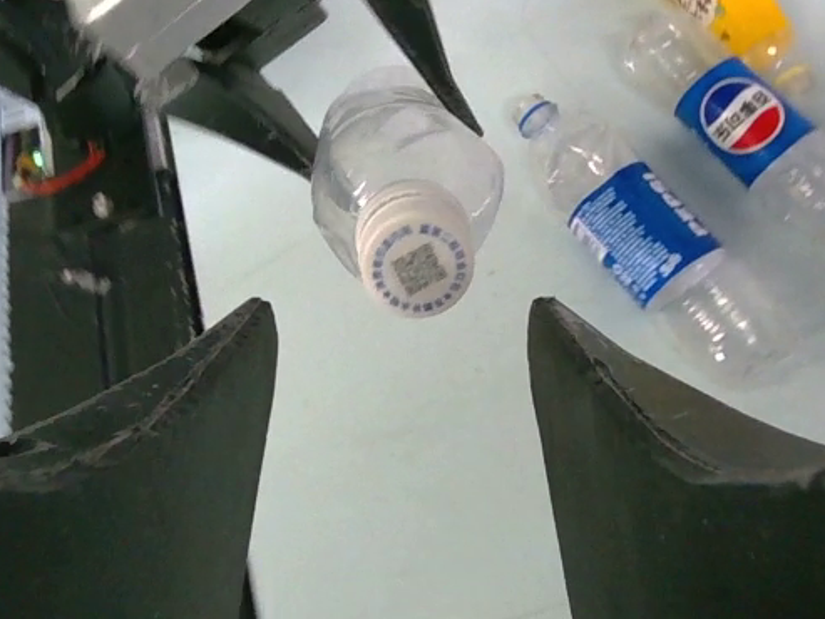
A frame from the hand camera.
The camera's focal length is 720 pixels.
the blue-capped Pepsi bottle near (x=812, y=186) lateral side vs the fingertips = right
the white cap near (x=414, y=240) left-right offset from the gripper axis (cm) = 0.4 right
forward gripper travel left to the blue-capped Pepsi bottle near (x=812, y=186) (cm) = 23.5
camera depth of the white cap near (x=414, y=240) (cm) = 17.7
